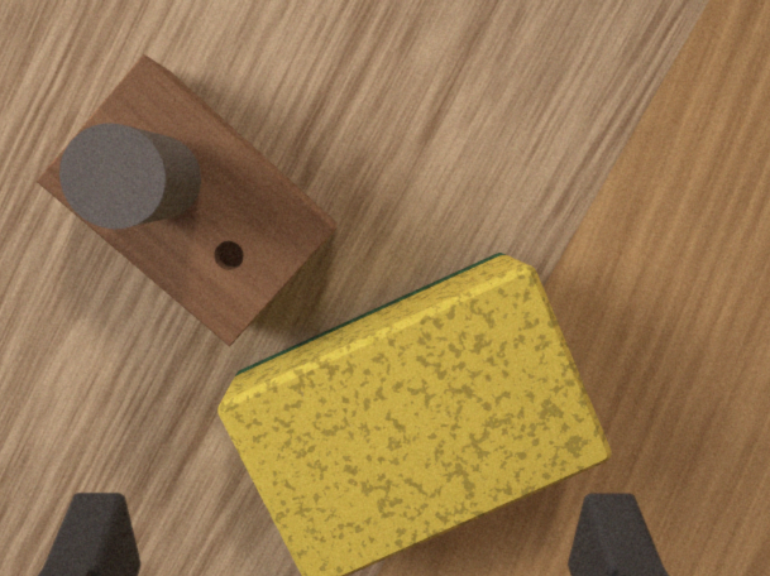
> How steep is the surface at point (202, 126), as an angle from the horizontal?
0°
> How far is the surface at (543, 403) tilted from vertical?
90°
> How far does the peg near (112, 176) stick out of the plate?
4 cm
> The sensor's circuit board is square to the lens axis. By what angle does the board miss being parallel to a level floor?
9°
